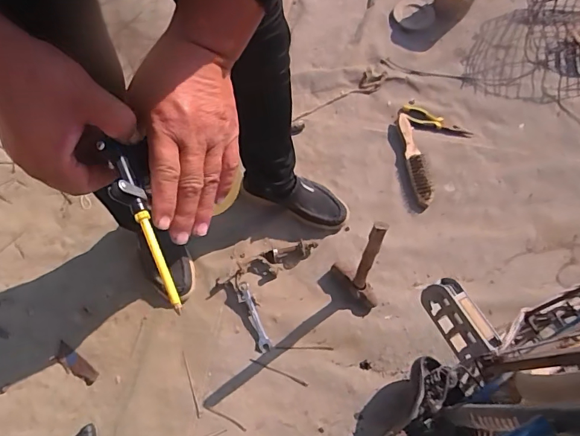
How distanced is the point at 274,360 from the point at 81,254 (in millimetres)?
510

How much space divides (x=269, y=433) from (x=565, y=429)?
1.826 ft

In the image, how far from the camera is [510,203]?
1.06 m

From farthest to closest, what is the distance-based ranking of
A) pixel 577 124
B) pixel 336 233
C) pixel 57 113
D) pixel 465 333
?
1. pixel 577 124
2. pixel 336 233
3. pixel 465 333
4. pixel 57 113

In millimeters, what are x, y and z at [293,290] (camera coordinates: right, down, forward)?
(6, 164, 963)

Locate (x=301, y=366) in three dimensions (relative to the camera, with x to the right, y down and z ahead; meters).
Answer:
(0.022, 0.307, 0.884)

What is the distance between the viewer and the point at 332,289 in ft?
3.11

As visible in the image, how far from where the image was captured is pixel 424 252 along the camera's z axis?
983 mm

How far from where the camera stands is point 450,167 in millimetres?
1086

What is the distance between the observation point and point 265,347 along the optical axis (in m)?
0.90

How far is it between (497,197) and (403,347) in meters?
0.45

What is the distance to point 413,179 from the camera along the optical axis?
1044 mm

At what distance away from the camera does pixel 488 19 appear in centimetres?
132.0

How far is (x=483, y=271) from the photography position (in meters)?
0.94

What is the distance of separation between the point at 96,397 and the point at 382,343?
1.956 feet

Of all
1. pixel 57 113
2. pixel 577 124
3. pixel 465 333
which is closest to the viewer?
pixel 57 113

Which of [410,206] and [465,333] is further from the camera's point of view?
[410,206]

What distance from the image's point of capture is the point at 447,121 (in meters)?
1.12

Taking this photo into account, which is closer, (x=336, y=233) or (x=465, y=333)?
(x=465, y=333)

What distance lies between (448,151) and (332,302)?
500mm

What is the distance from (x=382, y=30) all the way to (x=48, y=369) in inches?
48.77

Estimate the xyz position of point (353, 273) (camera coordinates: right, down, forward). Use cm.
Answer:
(13.6, 12.2, 93.6)
